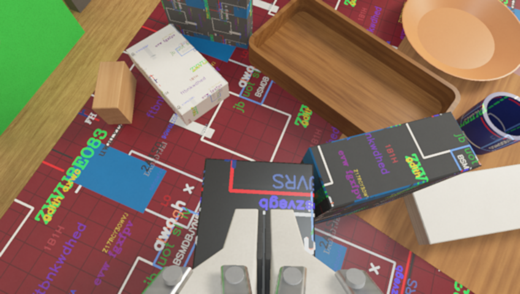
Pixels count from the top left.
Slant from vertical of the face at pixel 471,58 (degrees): 90
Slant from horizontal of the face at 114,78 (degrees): 0
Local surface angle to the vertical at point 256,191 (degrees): 90
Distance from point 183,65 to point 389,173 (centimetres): 22.6
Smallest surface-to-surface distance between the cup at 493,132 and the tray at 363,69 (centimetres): 1.2
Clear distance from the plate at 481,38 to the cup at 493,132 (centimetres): 3.3
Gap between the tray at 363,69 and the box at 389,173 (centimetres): 1.9
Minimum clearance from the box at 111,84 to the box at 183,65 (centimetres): 0.9
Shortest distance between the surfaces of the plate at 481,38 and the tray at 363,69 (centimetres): 2.0
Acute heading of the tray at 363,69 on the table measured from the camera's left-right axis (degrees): 41
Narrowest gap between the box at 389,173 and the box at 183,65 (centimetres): 11.7
